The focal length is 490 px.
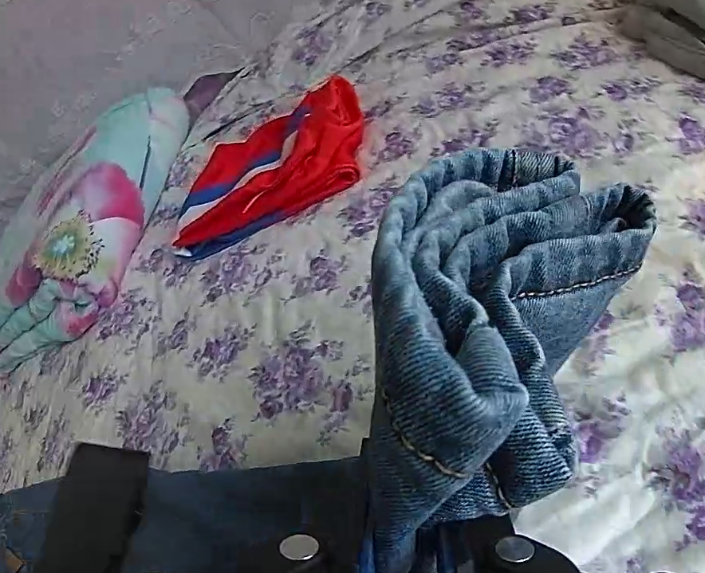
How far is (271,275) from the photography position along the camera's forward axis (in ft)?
1.42

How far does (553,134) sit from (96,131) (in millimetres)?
682

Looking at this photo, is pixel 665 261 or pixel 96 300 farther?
pixel 96 300

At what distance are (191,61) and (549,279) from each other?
0.82 metres

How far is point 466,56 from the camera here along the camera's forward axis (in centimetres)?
50.6

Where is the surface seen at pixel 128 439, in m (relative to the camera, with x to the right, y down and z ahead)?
(-0.202, 0.129, 0.389)

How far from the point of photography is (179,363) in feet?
1.36

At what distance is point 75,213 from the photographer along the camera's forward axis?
549mm

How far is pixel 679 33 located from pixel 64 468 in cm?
72.2

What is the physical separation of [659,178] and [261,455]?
0.33 metres

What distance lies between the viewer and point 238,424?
0.34m

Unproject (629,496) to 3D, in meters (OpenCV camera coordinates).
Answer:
(0.124, 0.094, 0.183)

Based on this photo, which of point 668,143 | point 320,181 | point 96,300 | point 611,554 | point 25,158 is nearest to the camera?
point 611,554

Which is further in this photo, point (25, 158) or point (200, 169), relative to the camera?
point (25, 158)

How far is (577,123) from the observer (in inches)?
14.35

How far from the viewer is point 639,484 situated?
7.25 inches

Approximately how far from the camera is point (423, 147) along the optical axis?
445 mm

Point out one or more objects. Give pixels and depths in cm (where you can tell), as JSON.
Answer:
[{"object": "pastel flowered pillow", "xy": [75, 242], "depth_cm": 51.8}, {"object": "jeans", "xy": [483, 329]}, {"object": "red garment", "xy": [283, 170], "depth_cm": 47.2}]
